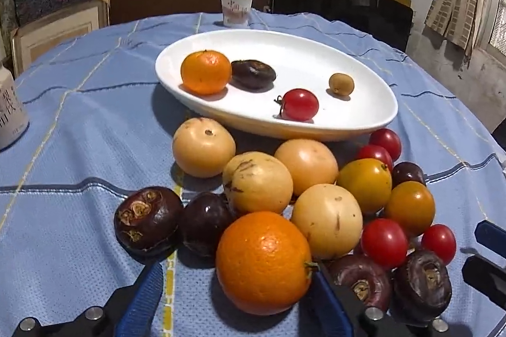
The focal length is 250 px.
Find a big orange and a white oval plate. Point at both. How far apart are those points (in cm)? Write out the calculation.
Big orange: pixel (264, 263), depth ≈ 9.1 cm
White oval plate: pixel (358, 126), depth ≈ 15.3 cm
Difference across the image ≈ 10.8 cm
Depth difference = 15.3 - 9.1 = 6.2 cm
Total distance = √(difference across the image² + depth difference²) = √(10.8² + 6.2²) = 12.5 cm
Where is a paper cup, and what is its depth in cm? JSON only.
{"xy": [236, 13], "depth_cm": 40.8}
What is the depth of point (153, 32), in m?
0.404
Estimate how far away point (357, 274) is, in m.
0.108
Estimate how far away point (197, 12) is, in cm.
100.5
